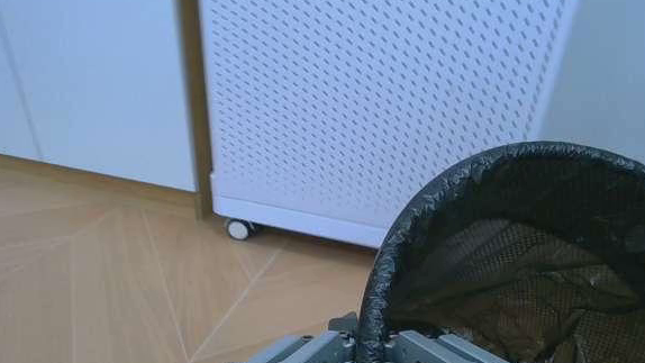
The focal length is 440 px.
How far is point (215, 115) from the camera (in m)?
0.775
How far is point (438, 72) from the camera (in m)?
0.634
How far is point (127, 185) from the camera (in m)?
0.997
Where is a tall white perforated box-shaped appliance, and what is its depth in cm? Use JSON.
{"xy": [366, 69], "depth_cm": 66.1}
